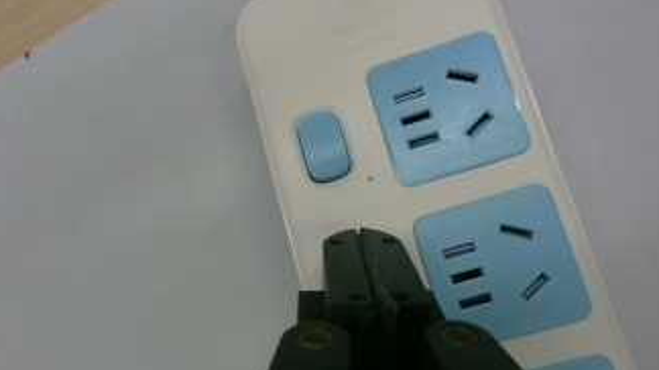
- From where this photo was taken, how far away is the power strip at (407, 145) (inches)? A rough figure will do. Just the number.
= 4
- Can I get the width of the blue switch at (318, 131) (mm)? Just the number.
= 11
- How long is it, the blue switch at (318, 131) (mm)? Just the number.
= 18
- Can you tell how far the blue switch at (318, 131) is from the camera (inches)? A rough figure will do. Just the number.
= 5
